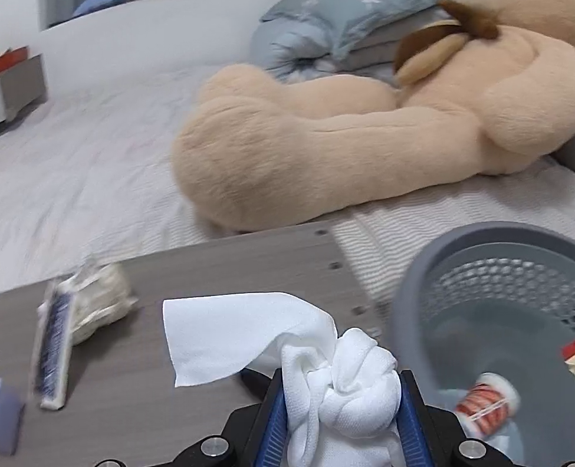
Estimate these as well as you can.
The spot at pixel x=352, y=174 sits 19.4 inches from the camera.
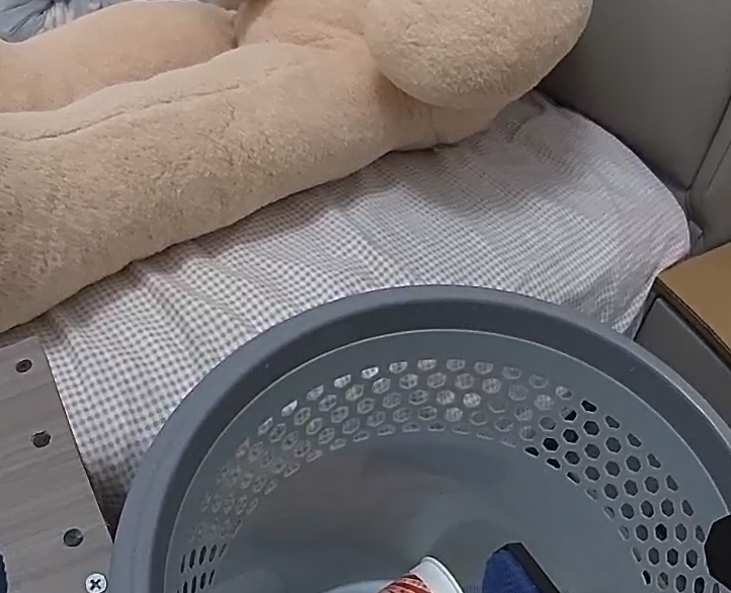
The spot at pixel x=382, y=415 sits 12.4 inches from the camera.
